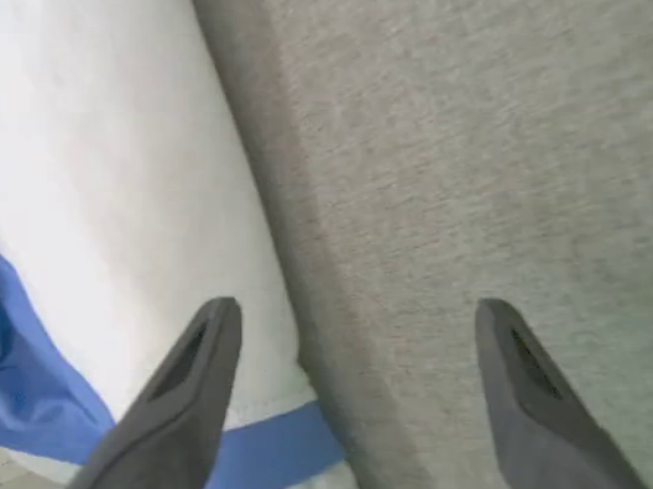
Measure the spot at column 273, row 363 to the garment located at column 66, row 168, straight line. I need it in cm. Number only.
7.1

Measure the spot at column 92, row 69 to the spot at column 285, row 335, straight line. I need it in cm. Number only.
8.2

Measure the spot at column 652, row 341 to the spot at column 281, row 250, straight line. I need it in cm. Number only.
10.3

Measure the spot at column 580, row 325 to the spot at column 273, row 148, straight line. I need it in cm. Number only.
9.6

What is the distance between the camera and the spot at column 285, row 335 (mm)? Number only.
160

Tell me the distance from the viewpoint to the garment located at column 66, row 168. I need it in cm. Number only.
15.5

